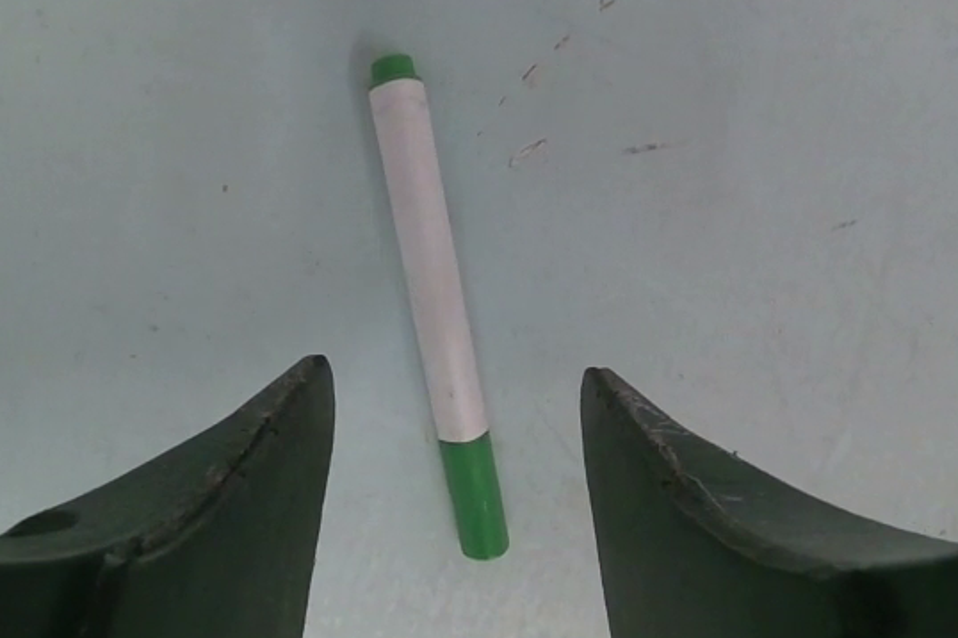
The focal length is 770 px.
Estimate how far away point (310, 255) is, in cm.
18.7
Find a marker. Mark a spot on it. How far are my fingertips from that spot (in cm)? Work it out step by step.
Where the fingertips would meet: pixel (451, 388), depth: about 14.9 cm
Marker: pixel (401, 106), depth: about 18.1 cm
Ahead = object depth - fingertip depth = 18.1 - 14.9 = 3.2 cm
Right of the fingertips: about -1.2 cm
Down from the fingertips: about -6.3 cm
Distance = sqrt(ahead^2 + right^2 + down^2) = sqrt(3.2^2 + (-1.2)^2 + (-6.3)^2) = 7.2 cm
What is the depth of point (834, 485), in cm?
20.8
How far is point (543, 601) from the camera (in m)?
0.20
